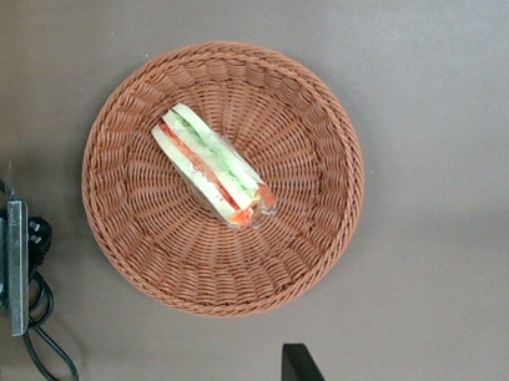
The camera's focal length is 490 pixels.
deeper object, the sandwich at 213,163 vs the basket at 308,238	the basket
the basket at 308,238 breadth	29.2 cm
the sandwich at 213,163 to the basket at 308,238 dist	15.5 cm
